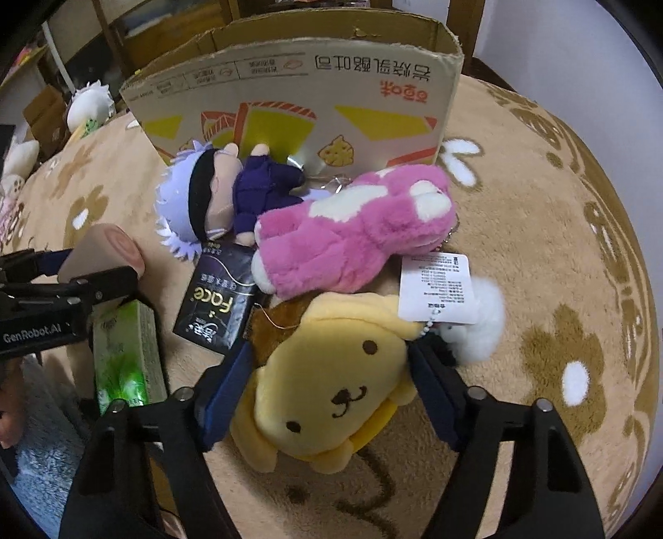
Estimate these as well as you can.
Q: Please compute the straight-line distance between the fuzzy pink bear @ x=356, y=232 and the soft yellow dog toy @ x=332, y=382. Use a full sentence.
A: The distance from the fuzzy pink bear @ x=356, y=232 to the soft yellow dog toy @ x=332, y=382 is 63 mm.
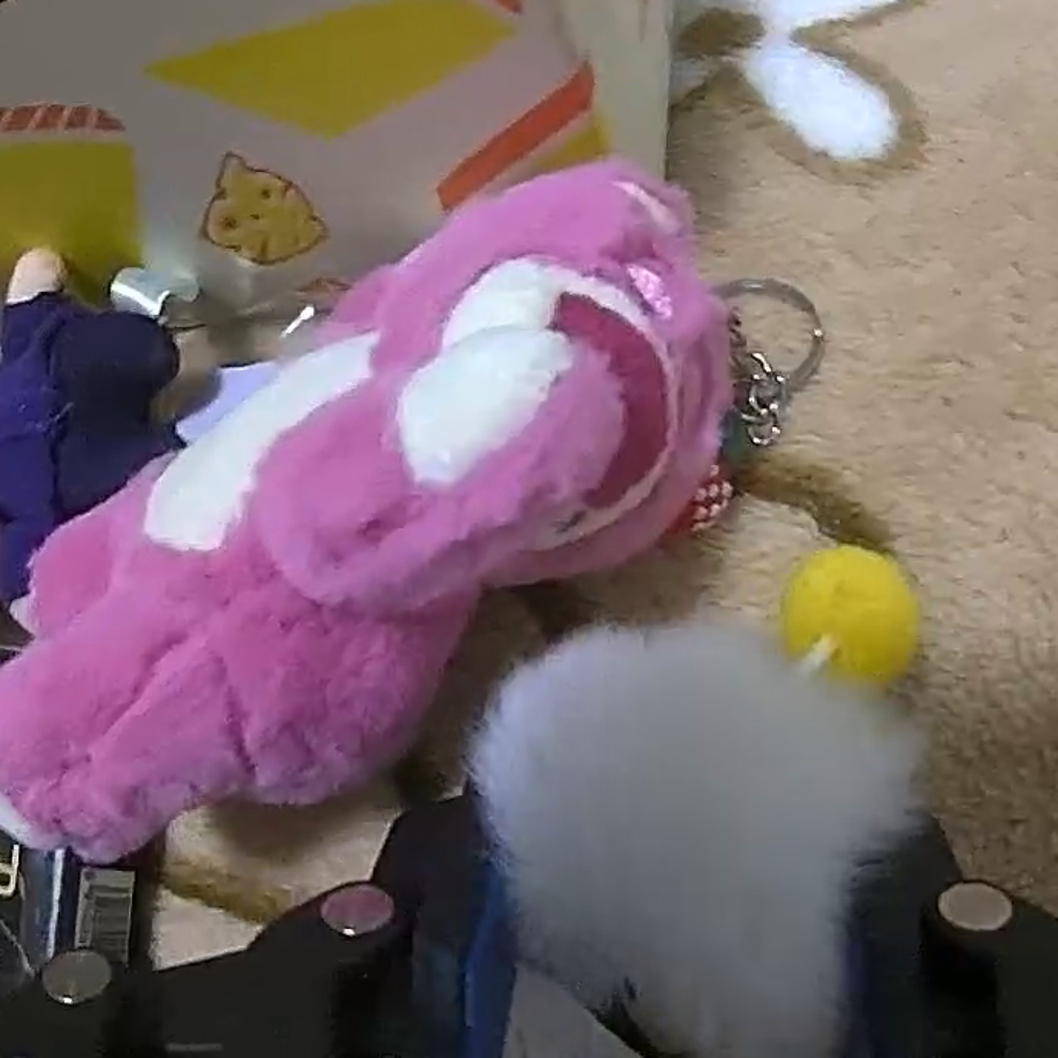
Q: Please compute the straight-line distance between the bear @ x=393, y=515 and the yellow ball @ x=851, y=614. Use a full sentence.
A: The distance from the bear @ x=393, y=515 to the yellow ball @ x=851, y=614 is 49 mm.
